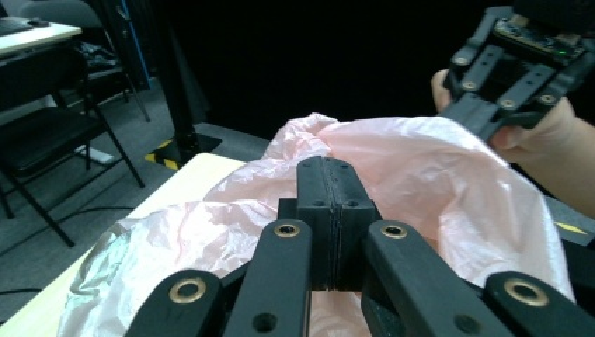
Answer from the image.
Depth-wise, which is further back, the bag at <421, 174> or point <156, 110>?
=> point <156, 110>
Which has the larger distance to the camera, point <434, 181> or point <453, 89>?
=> point <453, 89>
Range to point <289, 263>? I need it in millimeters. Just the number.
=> 63
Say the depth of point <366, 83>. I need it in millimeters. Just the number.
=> 1240
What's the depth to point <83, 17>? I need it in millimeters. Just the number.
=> 1961
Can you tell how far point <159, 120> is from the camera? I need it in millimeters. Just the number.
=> 2211
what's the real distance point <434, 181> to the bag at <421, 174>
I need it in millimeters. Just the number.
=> 6
